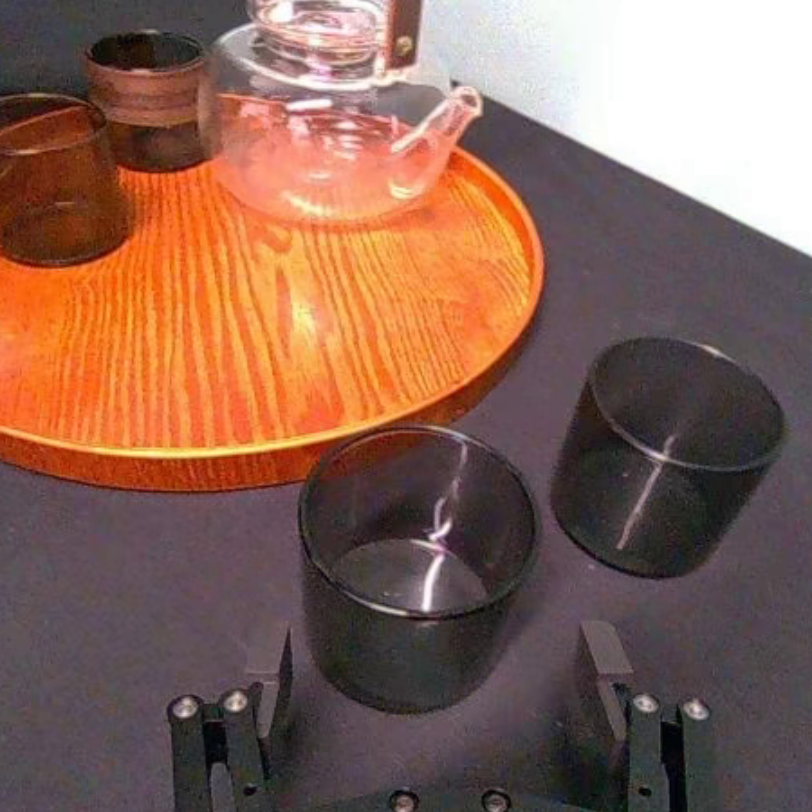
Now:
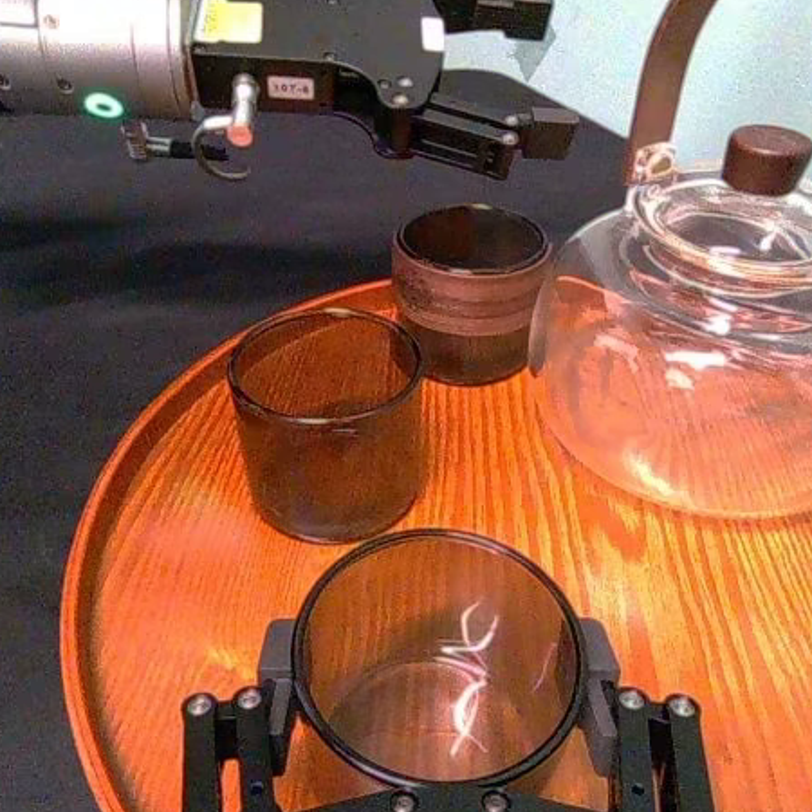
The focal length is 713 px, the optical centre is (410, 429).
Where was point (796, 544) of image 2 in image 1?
[389, 235]
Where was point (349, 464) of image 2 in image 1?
[64, 193]
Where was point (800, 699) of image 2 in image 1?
[379, 303]
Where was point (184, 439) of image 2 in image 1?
out of view
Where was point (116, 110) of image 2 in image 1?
out of view
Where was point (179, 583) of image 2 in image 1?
out of view
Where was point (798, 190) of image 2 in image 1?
out of view
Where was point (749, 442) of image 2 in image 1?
[339, 160]
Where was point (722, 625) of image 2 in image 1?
[338, 278]
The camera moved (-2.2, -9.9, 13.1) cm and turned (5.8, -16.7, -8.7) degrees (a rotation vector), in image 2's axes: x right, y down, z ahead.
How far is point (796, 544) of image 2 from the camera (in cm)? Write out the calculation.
Same point in image 1: (389, 235)
Lens distortion: small
Corrected for the turn = (389, 235) rotated by (-5.8, 16.7, 8.7) degrees = (624, 320)
Parallax in y = 320 - 544 = -224 px
Pixels from centre = 320 - 429 = -109 px
Depth = (focal length * move down - pixels from centre * move ahead) / parallax = (713 * (-9.9) - (-109) * 13.1) / (-224) = (-7058.7 - (-1427.9)) / (-224) = -5630.8 / (-224) = 25.1 cm
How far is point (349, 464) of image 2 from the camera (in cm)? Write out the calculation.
Same point in image 1: (64, 193)
Lens distortion: small
Corrected for the turn = (64, 193) rotated by (-5.8, 16.7, 8.7) degrees = (329, 258)
Parallax in y = 258 - 464 = -206 px
Pixels from centre = 258 - 429 = -171 px
Depth = (focal length * move down - pixels from centre * move ahead) / parallax = (713 * (-9.9) - (-171) * 13.1) / (-206) = (-7058.7 - (-2240.1)) / (-206) = -4818.6 / (-206) = 23.4 cm
